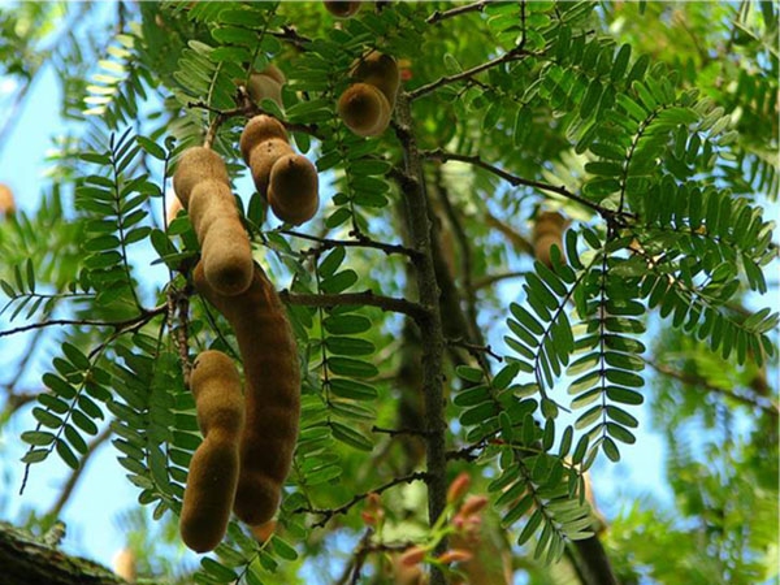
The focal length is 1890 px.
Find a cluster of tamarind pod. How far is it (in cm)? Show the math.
Position in the image: (259, 334)
Edges: (216, 545), (251, 120)
Size in the image = √((251 - 216)² + (545 - 120)²) = 426 px
Physical size ≈ 15.9 cm
Depth = focal length · physical size / size in the image = 1890 · 15.9 / 426 = 70.5 cm
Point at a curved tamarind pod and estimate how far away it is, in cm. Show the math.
Position in the image: (263, 393)
Edges: (255, 265), (271, 518)
Size in the image = √((271 - 255)² + (518 - 265)²) = 254 px
Physical size ≈ 9.5 cm
Depth = focal length · physical size / size in the image = 1890 · 9.5 / 254 = 70.7 cm
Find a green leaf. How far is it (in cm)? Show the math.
Position in the image: (346, 324)
Edges: (323, 324), (369, 324)
Size in the image = 369 - 323 = 46 px
Physical size ≈ 2.2 cm
Depth = focal length · physical size / size in the image = 1890 · 2.2 / 46 = 90.4 cm
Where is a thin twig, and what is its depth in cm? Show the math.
Position in the image: (521, 180)
Edges: (428, 151), (631, 216)
Size in the image = √((631 - 428)² + (216 - 151)²) = 213 px
Physical size ≈ 10.5 cm
Depth = focal length · physical size / size in the image = 1890 · 10.5 / 213 = 93.2 cm
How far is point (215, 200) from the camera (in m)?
0.72
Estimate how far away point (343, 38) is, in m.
0.84
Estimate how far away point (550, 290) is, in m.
0.86
